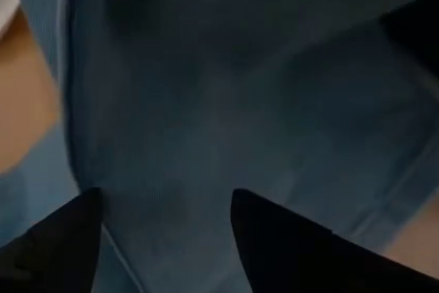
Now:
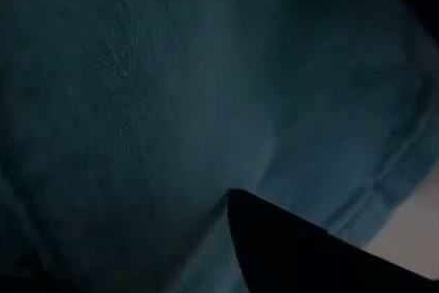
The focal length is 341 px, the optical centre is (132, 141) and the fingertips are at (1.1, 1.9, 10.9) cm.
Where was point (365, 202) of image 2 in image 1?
[373, 219]
